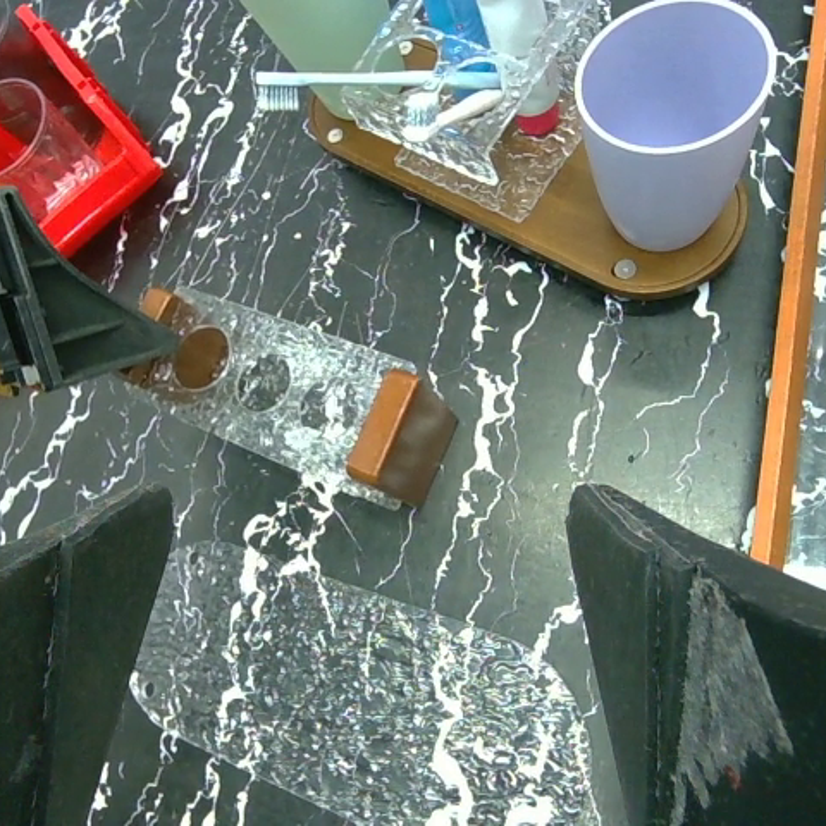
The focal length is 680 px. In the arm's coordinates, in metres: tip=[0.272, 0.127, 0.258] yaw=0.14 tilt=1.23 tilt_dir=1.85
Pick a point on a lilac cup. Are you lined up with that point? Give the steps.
Lilac cup: at (673, 81)
Going straight down, the gripper lands at: (537, 585)
Gap right in the image ≈ 0.094 m
Gap up in the image ≈ 0.219 m
Image right, in the arm's axes = (cos(yaw), sin(yaw)) = (cos(0.14), sin(0.14)) = (0.990, 0.140)
Image up, in the arm's axes = (-sin(yaw), cos(yaw)) = (-0.140, 0.990)
Move = gap right × image right + gap up × image up = 0.094 × (0.990, 0.140) + 0.219 × (-0.140, 0.990) = (0.062, 0.230) m
Goal = tip + move = (0.272, 0.127) + (0.062, 0.230) = (0.334, 0.357) m
Length of the move = √(0.062² + 0.230²) = 0.238 m
Lined up (within 0.02 m)? 0.238 ≥ 0.02, so no
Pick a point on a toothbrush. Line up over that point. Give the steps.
Toothbrush: at (486, 98)
Going straight down, the gripper lands at: (537, 585)
Gap right in the image ≈ 0.006 m, ignoring height (the point only appears left of the landing spot because of the viewpoint)
Gap up in the image ≈ 0.234 m
Image right, in the arm's axes = (cos(yaw), sin(yaw)) = (cos(0.14), sin(0.14)) = (0.990, 0.140)
Image up, in the arm's axes = (-sin(yaw), cos(yaw)) = (-0.140, 0.990)
Move = gap right × image right + gap up × image up = 0.006 × (0.990, 0.140) + 0.234 × (-0.140, 0.990) = (-0.027, 0.233) m
Goal = tip + move = (0.272, 0.127) + (-0.027, 0.233) = (0.245, 0.360) m
Length of the move = √((-0.027)² + 0.233²) = 0.235 m
Already lined up (within 0.02 m)? 0.235 ≥ 0.02, so no
